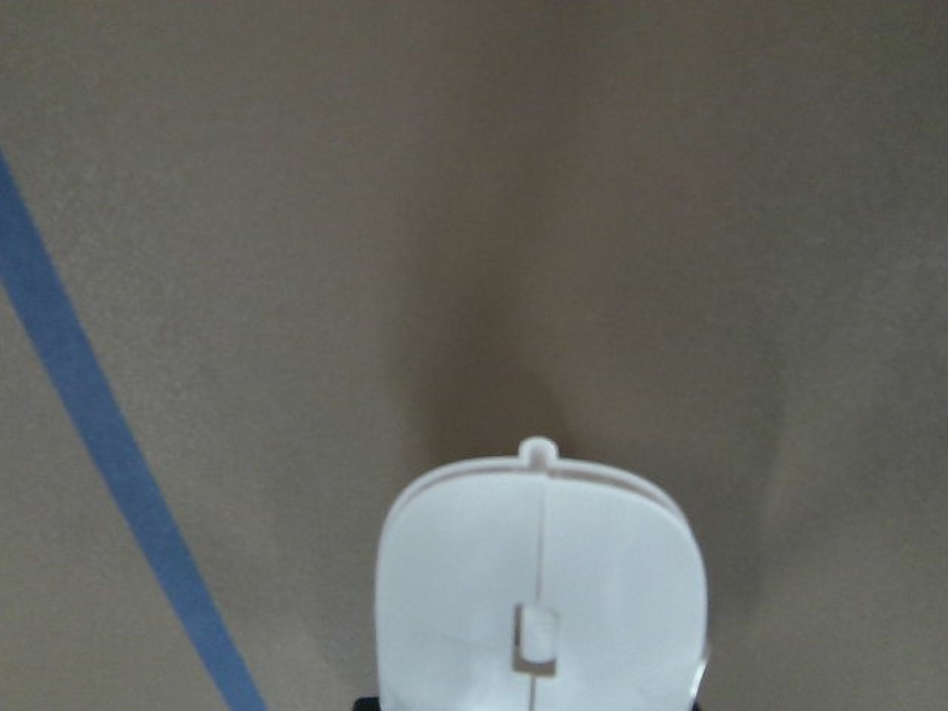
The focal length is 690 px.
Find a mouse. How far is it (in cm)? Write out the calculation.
Location: (541, 581)
Opposite edges: (376, 573), (704, 573)
Apparent size = 704 - 376 = 328 px
Real size ≈ 6.0 cm
Distance from the camera = focal length × real size / apparent size = 690 × 6.0 / 328 = 12.6 cm
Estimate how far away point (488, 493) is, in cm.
12.0
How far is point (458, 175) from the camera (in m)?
0.111
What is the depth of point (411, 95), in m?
0.104
